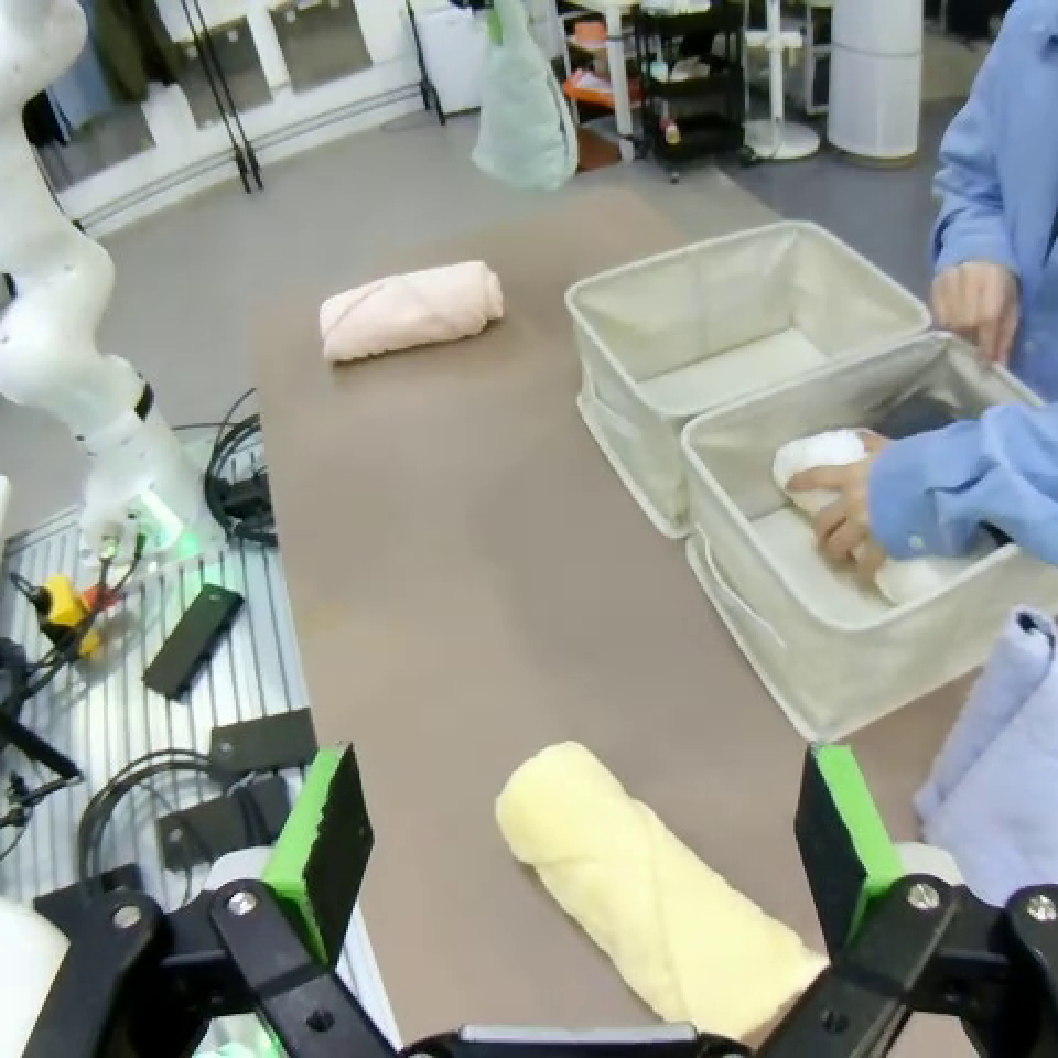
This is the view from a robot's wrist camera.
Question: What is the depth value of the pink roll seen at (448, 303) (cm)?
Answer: The depth is 88.1 centimeters.

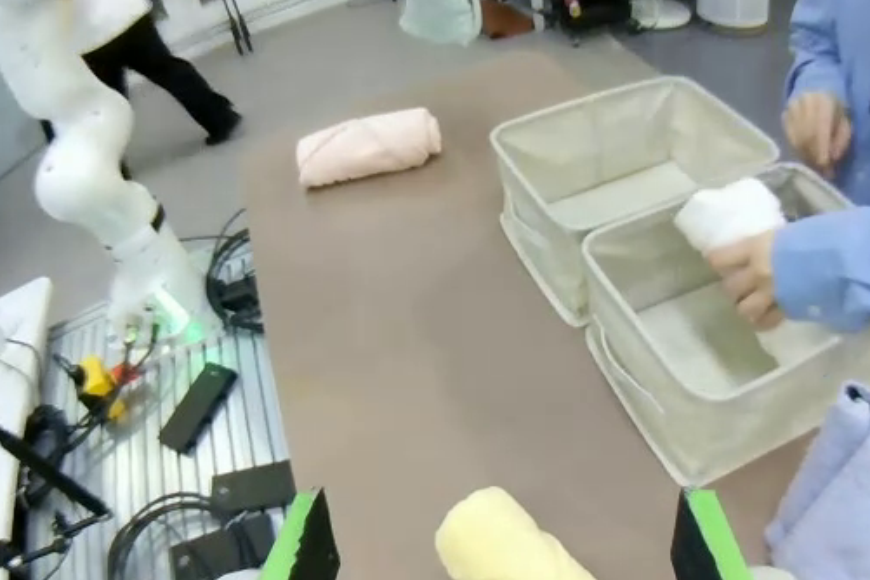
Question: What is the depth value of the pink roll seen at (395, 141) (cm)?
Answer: The depth is 88.2 centimeters.

